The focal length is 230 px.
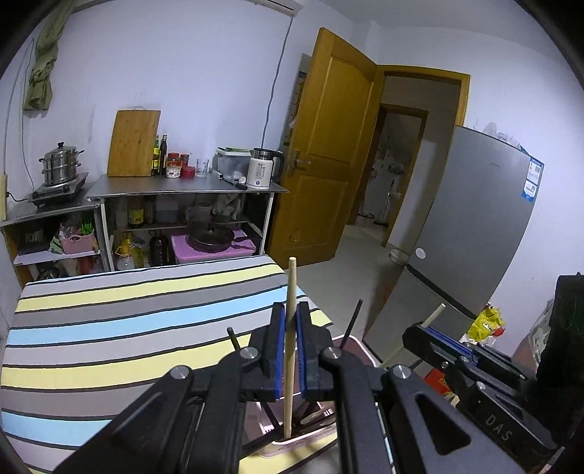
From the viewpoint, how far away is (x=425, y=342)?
12.1 cm

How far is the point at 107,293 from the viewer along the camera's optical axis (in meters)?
0.37

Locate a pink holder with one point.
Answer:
[292,444]

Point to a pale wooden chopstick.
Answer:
(292, 277)

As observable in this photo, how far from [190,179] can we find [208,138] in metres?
0.35

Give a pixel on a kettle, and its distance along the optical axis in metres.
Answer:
[261, 170], 1.206 metres

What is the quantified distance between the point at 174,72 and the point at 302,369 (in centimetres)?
160.9

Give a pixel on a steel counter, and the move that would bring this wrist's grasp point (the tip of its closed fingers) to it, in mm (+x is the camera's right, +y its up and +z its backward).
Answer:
[183,186], offset (-560, 371, -950)

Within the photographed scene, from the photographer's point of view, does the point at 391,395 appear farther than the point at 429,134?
No

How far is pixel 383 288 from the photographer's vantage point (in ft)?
6.42

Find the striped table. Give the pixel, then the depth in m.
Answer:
[110, 328], 0.305 m

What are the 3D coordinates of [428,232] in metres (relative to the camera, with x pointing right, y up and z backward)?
(0.673, 0.081, -0.925)

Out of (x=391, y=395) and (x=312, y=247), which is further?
(x=312, y=247)

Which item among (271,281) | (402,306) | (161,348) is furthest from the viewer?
(402,306)

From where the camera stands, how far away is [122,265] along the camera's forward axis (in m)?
1.10

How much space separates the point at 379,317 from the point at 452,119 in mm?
2352

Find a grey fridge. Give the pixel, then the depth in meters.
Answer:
(475, 226), 0.721 meters

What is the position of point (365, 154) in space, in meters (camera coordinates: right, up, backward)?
(0.667, 0.820, -1.742)

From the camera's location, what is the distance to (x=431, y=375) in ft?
3.05

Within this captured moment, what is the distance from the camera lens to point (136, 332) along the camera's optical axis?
0.32 m

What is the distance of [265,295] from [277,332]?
1.431 ft

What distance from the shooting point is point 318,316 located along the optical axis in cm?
47.9

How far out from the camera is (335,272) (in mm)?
2012
